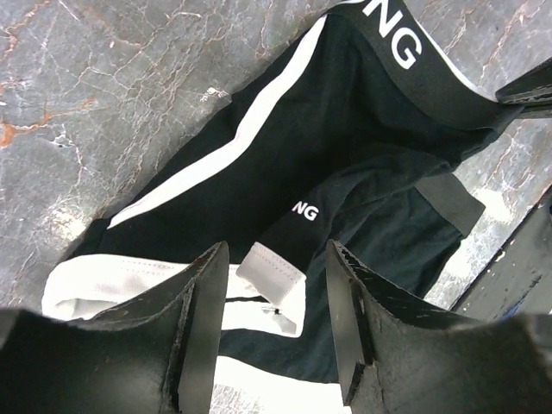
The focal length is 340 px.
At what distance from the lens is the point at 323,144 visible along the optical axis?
0.577 ft

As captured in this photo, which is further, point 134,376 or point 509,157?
point 509,157

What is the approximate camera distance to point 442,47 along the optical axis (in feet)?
0.765

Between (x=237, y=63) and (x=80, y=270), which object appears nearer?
(x=80, y=270)

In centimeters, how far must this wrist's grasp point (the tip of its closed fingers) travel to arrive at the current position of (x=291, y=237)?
0.9

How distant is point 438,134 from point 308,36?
0.083m

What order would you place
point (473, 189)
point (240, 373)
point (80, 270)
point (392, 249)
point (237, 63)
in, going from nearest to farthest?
point (80, 270), point (237, 63), point (240, 373), point (392, 249), point (473, 189)

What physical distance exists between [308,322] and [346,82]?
14.3 cm

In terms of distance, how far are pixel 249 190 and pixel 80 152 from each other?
0.267 feet

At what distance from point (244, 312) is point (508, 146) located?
255mm

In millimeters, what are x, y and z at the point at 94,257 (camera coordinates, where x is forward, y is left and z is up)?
(147, 82, -22)

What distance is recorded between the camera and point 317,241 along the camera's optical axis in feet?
0.501

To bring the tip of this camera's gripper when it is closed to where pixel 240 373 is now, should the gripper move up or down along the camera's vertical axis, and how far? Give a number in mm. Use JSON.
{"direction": "down", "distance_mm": 86}

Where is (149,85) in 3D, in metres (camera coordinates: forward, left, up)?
(0.164, 0.064, 0.060)

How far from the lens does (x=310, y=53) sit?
16.8 cm

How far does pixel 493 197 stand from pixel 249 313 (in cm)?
23.0

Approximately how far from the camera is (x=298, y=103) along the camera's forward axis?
0.165 metres

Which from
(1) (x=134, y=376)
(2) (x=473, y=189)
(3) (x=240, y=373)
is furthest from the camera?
(2) (x=473, y=189)

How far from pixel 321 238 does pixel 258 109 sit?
0.066 m

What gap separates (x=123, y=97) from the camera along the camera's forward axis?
0.160m

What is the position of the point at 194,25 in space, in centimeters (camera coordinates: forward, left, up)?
(16.7, 4.3, 9.1)

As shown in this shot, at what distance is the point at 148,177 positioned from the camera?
0.171 m

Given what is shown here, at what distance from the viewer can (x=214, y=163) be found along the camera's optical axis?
15.9 cm

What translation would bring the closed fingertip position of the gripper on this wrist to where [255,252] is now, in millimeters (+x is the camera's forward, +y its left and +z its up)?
(5, 10, -1)

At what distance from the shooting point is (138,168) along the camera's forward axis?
0.169 meters

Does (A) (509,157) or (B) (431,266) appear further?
(A) (509,157)

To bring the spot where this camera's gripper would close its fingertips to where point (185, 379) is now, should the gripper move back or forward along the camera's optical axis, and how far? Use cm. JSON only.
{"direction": "back", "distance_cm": 6.9}
